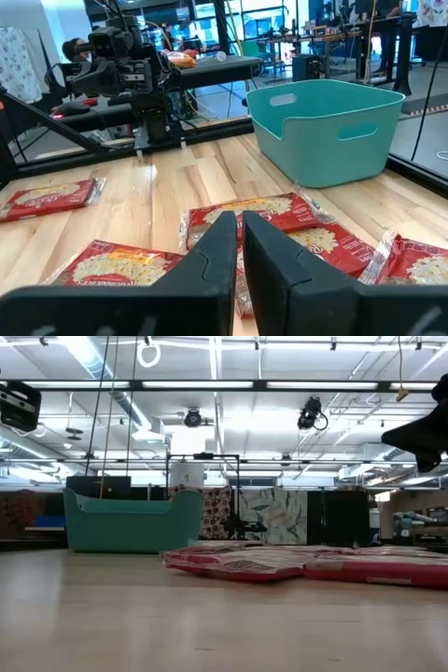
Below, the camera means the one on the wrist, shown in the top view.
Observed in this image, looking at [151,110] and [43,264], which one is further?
[151,110]

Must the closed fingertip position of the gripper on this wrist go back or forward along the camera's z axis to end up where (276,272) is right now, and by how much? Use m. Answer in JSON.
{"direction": "back", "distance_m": 0.045}

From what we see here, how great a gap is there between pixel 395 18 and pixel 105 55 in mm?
4412

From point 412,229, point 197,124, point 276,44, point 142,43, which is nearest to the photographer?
point 412,229

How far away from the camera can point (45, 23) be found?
4382 millimetres

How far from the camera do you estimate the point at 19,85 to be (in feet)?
13.910

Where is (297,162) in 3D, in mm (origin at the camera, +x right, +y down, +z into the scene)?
(110, -8, 459)

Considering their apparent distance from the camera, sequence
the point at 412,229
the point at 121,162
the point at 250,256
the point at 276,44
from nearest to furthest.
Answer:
the point at 250,256
the point at 412,229
the point at 121,162
the point at 276,44

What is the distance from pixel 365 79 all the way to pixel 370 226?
15.385 feet

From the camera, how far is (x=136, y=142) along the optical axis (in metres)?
0.737

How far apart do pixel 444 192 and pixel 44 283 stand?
1.715 ft

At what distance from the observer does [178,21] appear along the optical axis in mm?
4099

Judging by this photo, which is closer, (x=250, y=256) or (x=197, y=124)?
(x=250, y=256)

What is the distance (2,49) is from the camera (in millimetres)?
4031

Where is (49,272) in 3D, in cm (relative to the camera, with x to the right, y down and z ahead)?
(-21.8, 13.0, 36.6)

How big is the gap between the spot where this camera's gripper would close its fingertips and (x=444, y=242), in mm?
331

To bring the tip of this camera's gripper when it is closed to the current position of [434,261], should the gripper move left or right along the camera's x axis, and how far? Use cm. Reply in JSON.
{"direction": "right", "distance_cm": 18.9}

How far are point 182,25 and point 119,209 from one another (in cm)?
417.9

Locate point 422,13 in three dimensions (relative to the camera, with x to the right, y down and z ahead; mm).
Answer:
(3330, -2583, 5146)

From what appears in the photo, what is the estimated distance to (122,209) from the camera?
488mm

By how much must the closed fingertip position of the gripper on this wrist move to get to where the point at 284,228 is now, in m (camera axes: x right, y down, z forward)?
(0.063, 0.051, 0.244)

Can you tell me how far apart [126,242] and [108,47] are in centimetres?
35.0

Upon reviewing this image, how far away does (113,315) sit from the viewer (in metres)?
0.033

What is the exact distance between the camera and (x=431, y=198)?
1.364 ft

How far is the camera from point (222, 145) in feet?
2.338

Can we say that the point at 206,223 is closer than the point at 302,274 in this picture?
No

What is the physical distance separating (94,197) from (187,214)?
0.205 metres
